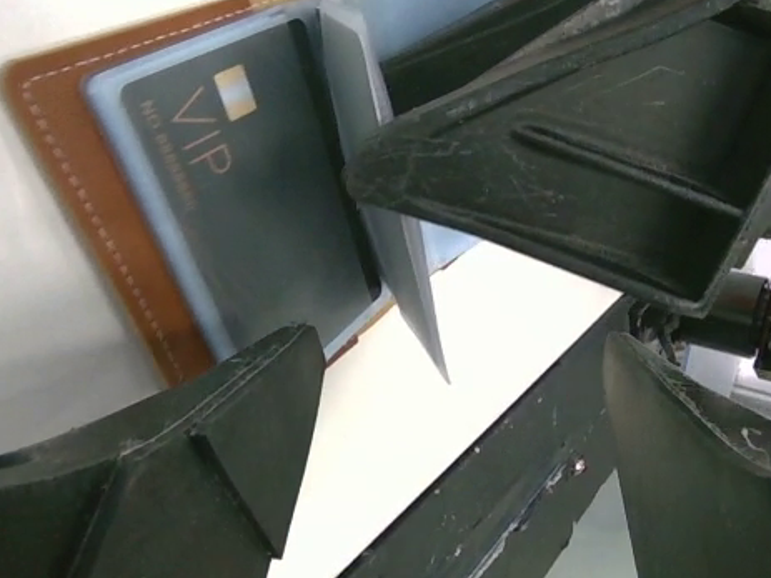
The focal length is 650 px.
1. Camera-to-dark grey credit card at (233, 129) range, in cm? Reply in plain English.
15.5 cm from the camera.
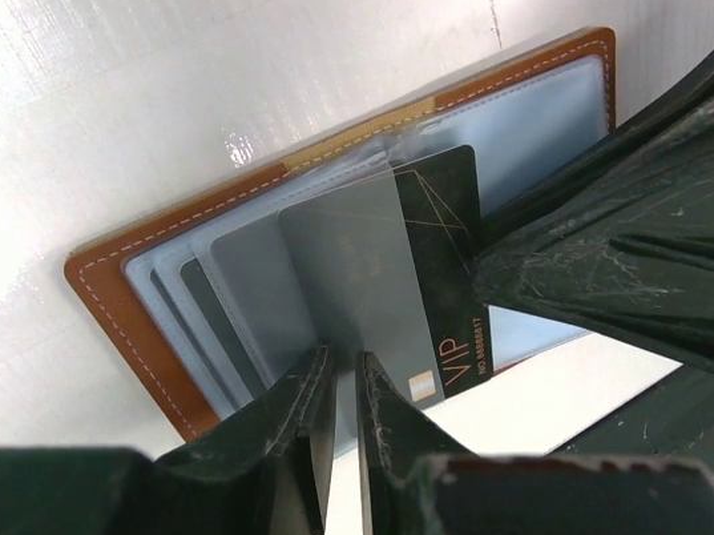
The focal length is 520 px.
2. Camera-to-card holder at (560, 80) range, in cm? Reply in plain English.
14.4 cm from the camera.
